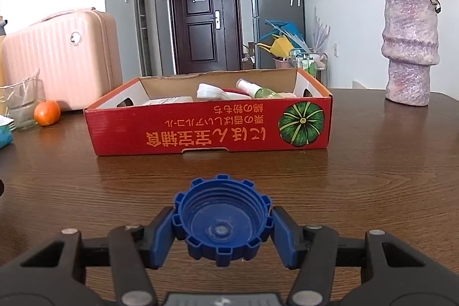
In a depth map where nearer surfaces are rendered brighter, which of the vase or the blue ridged cap @ column 223, row 220 would appear darker?
Options: the blue ridged cap | the vase
Answer: the vase
After a 180-degree roll of the camera about its lens axis, is the vase pictured to the right or left of the blue ridged cap @ column 223, row 220?
Options: left | right
Answer: left
Suppose the blue ridged cap @ column 223, row 220 and the vase swapped positions. From the camera's view, which side of the vase would the blue ridged cap @ column 223, row 220 sit on, left or right?
Options: right | left
Answer: right
In OpenGL-style texture coordinates with v = 0 at the bottom of the image, which has the smaller v, the blue ridged cap @ column 223, row 220 or the vase?
Options: the vase | the blue ridged cap
Answer: the blue ridged cap
Sweeping sideways from the photo's centre, which direction gets you to the edge without ever passing the red cardboard box @ column 121, row 128, left or right?
Options: left | right
Answer: right
If a portrait-mode effect kept the foreground crisp and blurred the background, which of the blue ridged cap @ column 223, row 220 or the vase would end up sharper?
Options: the blue ridged cap | the vase
Answer: the blue ridged cap
